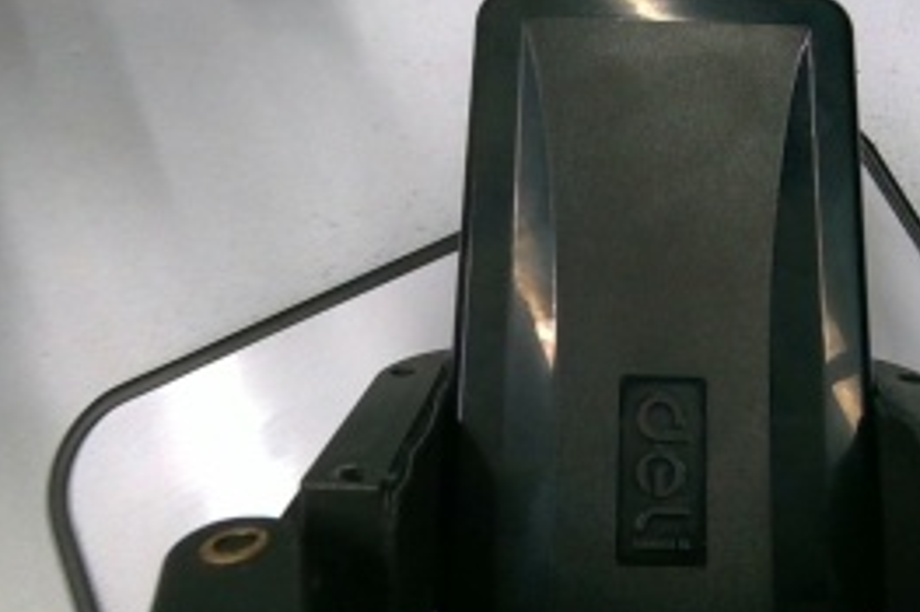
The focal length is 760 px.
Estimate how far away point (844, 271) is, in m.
0.080
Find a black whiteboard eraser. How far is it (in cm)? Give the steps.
Pixel: (652, 365)
Endpoints: (459, 375), (865, 375)
Apparent span = 865 - 459 = 406 px
Real span: about 4.2 cm
Distance = focal length * real span / apparent span = 760 * 4.2 / 406 = 7.9 cm
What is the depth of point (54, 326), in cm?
14.2
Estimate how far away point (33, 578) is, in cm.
13.1
